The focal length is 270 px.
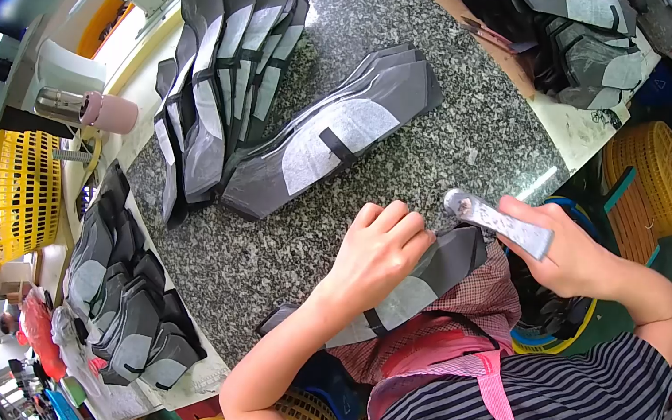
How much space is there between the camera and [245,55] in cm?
26.8

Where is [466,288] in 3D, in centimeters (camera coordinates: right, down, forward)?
(21.6, 13.0, 40.5)

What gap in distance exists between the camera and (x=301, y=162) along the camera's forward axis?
0.303 meters

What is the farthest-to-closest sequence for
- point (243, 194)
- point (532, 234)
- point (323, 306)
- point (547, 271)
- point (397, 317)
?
point (243, 194) > point (397, 317) > point (323, 306) > point (547, 271) > point (532, 234)

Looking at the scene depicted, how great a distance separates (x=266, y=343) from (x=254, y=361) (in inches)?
1.13

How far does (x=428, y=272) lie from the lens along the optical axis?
0.307 meters

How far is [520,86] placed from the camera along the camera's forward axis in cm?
29.4

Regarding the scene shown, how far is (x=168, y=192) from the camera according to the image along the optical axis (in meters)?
0.362

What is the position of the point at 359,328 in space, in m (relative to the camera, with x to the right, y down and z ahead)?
(0.027, 0.143, 0.306)

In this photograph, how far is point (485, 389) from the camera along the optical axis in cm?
19.7

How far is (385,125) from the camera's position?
29.7 cm

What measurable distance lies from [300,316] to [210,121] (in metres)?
0.258

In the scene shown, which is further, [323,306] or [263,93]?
[263,93]

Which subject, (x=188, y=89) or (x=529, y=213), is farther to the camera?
(x=188, y=89)

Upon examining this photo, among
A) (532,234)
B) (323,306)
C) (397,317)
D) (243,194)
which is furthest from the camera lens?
(243,194)

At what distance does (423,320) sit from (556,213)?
338 millimetres

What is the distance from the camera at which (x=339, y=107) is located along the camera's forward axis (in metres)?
0.286

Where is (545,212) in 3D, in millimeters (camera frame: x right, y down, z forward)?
(179, -1, 183)

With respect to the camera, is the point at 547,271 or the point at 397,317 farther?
the point at 397,317

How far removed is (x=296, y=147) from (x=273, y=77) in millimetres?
121

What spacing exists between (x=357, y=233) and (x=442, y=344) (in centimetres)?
27.7

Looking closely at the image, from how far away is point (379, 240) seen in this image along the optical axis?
0.255m

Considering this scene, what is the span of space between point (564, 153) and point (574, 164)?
0.026 m
